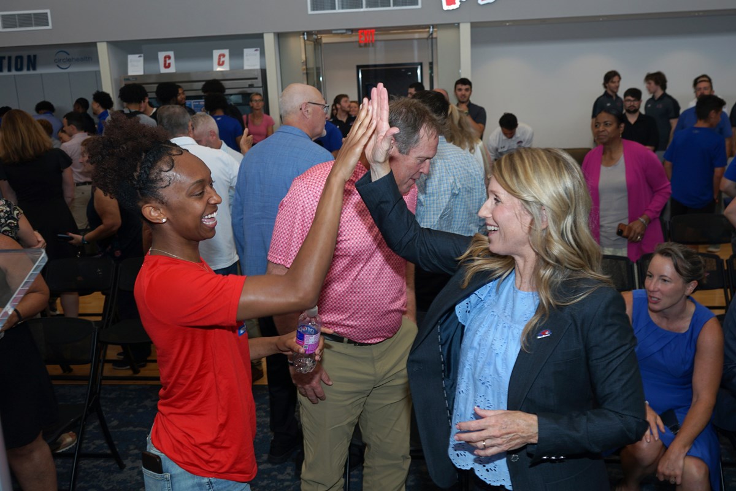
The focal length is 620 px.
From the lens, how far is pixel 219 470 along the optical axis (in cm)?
162

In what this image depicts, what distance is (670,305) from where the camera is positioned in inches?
104

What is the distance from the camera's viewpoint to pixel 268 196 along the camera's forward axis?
10.1ft

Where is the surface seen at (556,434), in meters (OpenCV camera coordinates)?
(0.43, 0.43, 1.42)

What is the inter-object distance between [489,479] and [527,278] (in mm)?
543

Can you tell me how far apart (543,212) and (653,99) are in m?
8.33

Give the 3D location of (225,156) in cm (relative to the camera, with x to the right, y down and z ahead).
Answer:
(-90, -56, 391)

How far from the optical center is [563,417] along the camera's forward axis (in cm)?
145

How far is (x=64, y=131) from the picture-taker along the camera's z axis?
770 centimetres

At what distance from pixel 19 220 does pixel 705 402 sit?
285 cm

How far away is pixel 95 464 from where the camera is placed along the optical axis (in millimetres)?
3289

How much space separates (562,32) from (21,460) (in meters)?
9.64

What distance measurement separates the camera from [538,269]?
157cm

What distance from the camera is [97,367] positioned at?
3014 millimetres

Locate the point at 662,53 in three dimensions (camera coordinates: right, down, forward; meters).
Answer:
(4.63, -3.02, 9.77)

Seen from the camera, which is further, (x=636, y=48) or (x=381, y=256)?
(x=636, y=48)

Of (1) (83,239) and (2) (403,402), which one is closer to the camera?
(2) (403,402)

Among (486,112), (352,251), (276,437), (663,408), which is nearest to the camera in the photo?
(352,251)

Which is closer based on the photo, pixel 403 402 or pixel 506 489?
pixel 506 489

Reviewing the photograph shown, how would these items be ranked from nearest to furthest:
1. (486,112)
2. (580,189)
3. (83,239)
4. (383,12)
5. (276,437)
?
(580,189) < (276,437) < (83,239) < (383,12) < (486,112)

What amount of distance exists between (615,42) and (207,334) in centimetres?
991

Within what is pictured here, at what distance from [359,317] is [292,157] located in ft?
3.73

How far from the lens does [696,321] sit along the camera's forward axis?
2607mm
